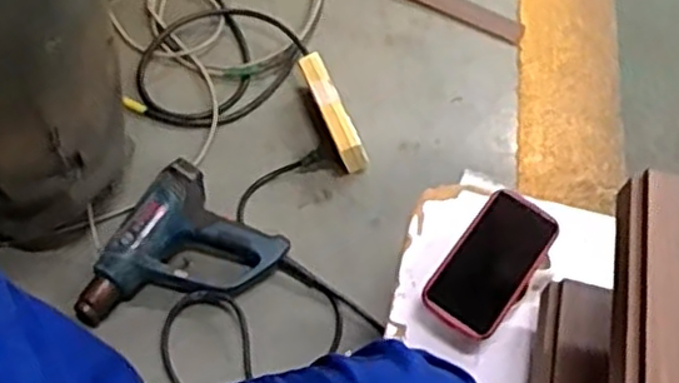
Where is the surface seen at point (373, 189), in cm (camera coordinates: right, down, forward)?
(4.7, -0.3, 112.8)

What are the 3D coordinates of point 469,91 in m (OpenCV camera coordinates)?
(0.196, -0.150, 1.213)

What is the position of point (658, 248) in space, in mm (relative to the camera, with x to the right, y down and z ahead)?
(250, 45, 636)

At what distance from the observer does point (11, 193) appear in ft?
3.192

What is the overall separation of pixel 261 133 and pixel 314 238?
185 mm

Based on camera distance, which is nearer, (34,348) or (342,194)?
(34,348)

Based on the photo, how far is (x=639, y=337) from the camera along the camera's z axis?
1.992 ft

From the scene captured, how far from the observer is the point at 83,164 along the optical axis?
980 mm

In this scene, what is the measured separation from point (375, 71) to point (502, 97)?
0.195 metres

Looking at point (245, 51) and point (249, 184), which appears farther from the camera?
point (245, 51)

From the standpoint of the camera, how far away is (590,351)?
29.74 inches

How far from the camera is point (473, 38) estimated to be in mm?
1279

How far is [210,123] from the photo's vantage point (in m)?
1.164

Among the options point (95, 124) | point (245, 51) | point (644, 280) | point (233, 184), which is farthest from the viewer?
point (245, 51)

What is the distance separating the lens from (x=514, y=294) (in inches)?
32.31

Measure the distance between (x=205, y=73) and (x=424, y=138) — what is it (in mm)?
343

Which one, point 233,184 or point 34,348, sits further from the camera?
point 233,184

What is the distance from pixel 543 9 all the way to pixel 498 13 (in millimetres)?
76

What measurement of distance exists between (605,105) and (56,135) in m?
0.805

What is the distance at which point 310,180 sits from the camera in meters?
1.126

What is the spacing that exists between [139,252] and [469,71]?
1.892 feet

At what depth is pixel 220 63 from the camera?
3.979 ft

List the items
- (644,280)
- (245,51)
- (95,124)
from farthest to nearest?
(245,51), (95,124), (644,280)
